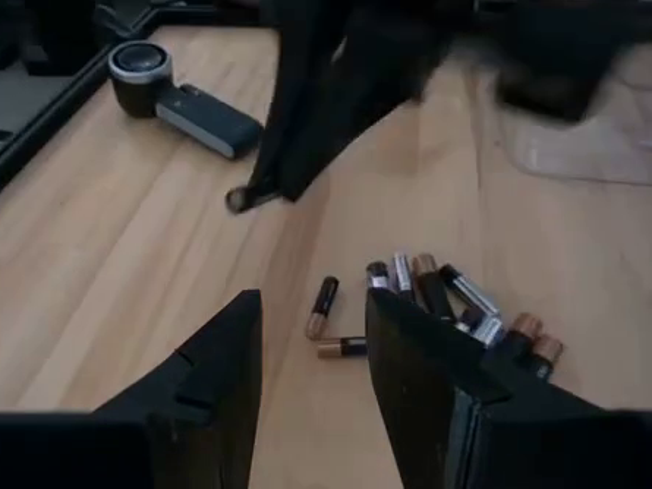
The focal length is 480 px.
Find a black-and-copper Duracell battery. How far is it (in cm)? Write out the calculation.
Location: (328, 284)
Opposite edges: (311, 338), (332, 277)
Size in the image = √((332 − 311)² + (338 − 277)²) = 65 px
Real size ≈ 4.2 cm
Depth = focal length × real size ÷ size in the image = 480 × 4.2 ÷ 65 = 31.0 cm
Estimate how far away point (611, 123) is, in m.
0.404
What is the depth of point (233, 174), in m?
0.396
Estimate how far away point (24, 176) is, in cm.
41.7
